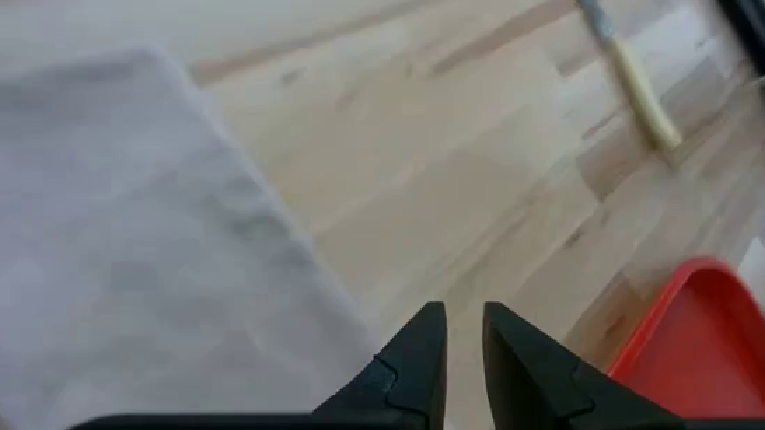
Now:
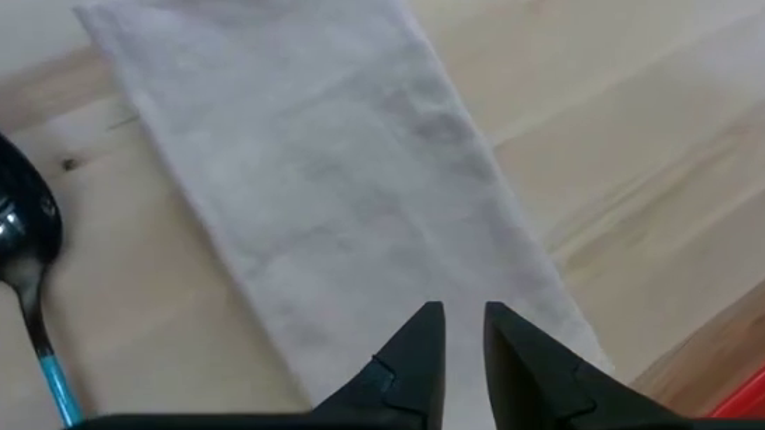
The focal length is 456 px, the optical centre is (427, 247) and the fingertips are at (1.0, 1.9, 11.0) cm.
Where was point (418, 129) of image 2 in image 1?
[230, 227]
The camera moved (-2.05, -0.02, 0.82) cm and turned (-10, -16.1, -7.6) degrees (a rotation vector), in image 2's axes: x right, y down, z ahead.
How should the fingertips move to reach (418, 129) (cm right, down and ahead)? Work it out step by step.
Match in image 1: (230, 227)
Lens distortion: small
Corrected for the turn = (230, 227) rotated by (10, 16.1, 7.6) degrees = (375, 133)
Disparity in x = 375 − 418 = -43 px
Pixels from centre = 375 − 427 = -52 px
Depth = (focal length × move right − pixels from centre × move ahead) / disparity = (456 × (-2.05) − (-52) × 0.82) / (-43) = (-934.8 − (-42.64)) / (-43) = -892.16 / (-43) = 20.7 cm
Right of the camera = (x − centre x) × depth / focal length = (418 − 427) × 20.7 / 456 = -0.4 cm
Down from the camera = (y − centre y) × depth / focal length = (129 − 247) × 20.7 / 456 = -5.4 cm
From the fingertips = (right, down, depth) − fingertips = (-0.4, -5.4, 20.7) − (1.0, 1.9, 11.0) = (-1.4, -7.3, 9.7) cm
If I closed now, would that point be between the fingertips? no
